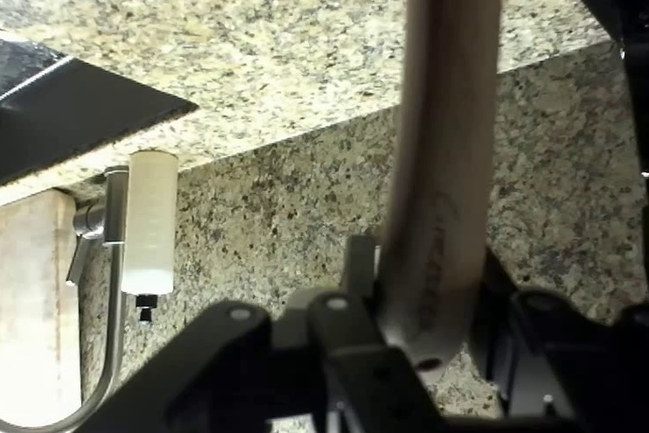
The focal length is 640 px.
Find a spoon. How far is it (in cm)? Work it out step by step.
Location: (449, 73)
Edges: (398, 130), (493, 138)
Size in the image = sqrt((493 - 398)^2 + (138 - 130)^2) = 95 px
Real size ≈ 2.0 cm
Distance = focal length * real size / size in the image = 640 * 2.0 / 95 = 13.5 cm
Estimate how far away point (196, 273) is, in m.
0.843
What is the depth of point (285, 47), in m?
0.556
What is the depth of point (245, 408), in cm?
11.7
